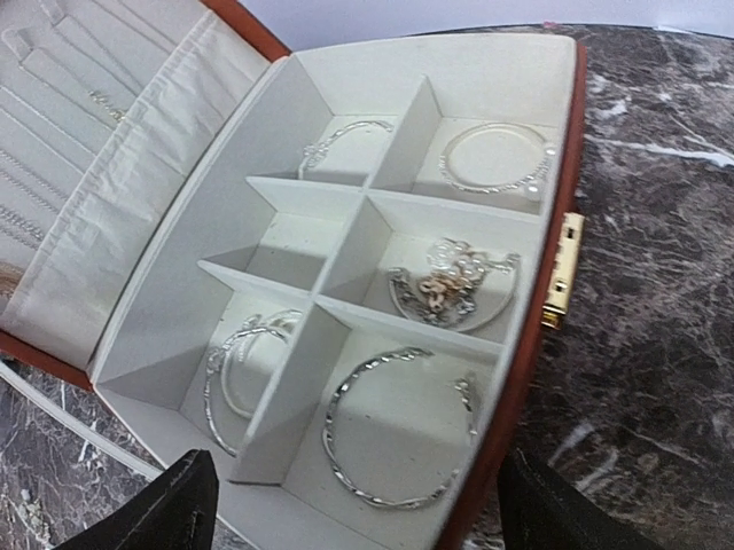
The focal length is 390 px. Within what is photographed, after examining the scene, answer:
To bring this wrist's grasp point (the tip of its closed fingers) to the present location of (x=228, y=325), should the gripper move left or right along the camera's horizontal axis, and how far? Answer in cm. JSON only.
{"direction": "left", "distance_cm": 7.3}

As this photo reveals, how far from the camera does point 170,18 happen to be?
208mm

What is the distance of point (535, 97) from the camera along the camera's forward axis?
6.96 inches

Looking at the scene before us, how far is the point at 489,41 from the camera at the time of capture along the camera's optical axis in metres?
0.161

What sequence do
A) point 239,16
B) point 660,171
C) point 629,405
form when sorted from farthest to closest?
point 239,16
point 660,171
point 629,405

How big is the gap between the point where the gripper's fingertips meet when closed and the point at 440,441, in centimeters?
6.5

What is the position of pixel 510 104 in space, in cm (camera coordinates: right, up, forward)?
(8.4, 9.3, 18.9)

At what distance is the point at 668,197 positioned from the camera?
0.484 ft

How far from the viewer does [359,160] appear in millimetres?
230

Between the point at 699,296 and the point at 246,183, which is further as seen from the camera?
the point at 246,183

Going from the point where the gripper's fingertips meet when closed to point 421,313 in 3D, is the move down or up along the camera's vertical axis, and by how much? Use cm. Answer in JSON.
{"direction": "up", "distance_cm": 3.5}

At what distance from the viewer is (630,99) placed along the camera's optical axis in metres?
0.178

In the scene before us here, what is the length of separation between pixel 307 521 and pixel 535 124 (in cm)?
22.5

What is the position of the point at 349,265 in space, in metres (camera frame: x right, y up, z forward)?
(-0.003, 0.005, 0.173)

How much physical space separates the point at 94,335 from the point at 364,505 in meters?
0.157

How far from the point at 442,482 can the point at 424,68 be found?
205mm

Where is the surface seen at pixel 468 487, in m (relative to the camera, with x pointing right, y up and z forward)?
(0.029, -0.054, 0.088)

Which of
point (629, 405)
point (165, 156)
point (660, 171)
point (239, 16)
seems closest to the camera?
point (629, 405)

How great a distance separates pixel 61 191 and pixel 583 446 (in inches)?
10.27

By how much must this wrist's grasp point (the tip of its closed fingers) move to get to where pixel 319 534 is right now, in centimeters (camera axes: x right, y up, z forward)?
(-1.5, -4.9, 3.6)

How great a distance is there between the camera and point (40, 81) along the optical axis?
154 millimetres

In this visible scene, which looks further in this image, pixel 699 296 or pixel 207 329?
pixel 207 329

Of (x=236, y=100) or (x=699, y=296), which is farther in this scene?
(x=236, y=100)

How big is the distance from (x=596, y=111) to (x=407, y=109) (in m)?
0.113

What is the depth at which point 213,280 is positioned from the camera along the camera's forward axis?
21.2cm

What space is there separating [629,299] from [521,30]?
0.741 feet

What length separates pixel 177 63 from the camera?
21.2 cm
